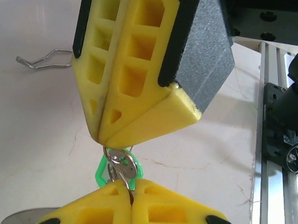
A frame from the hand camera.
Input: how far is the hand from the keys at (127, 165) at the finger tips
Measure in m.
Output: That's about 0.011 m.
